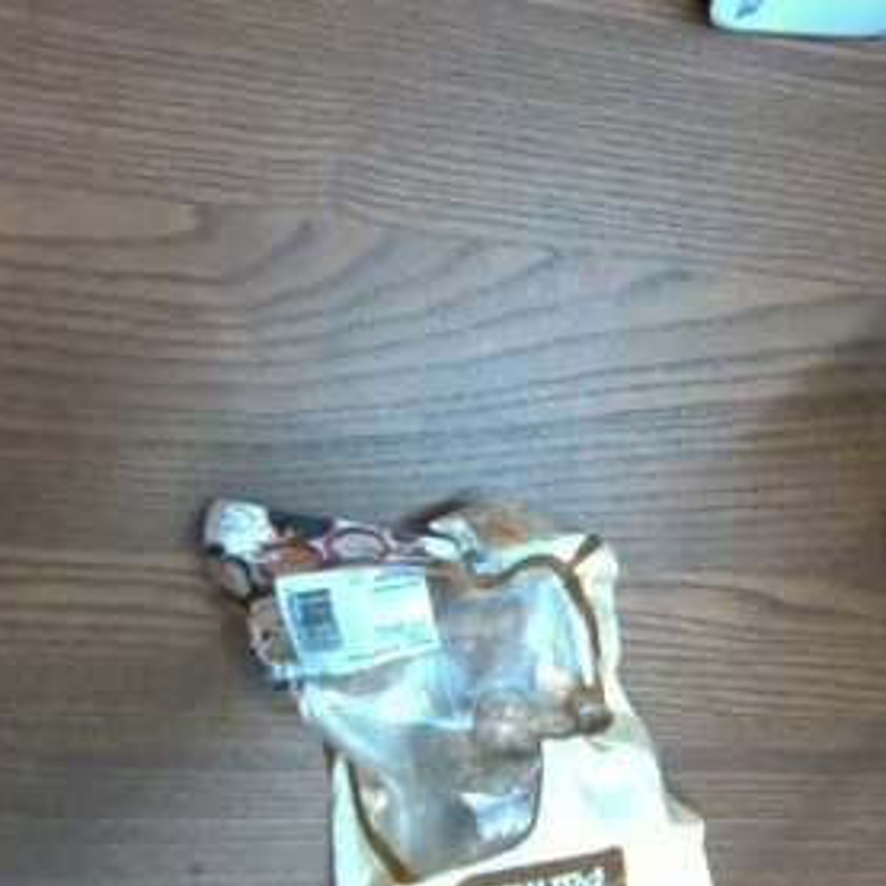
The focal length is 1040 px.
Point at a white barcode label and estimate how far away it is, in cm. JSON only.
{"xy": [359, 612], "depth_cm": 34.7}
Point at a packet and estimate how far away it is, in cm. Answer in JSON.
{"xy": [516, 842], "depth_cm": 36.9}
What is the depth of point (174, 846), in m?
0.381
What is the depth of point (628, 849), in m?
0.391
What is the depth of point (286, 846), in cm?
39.0
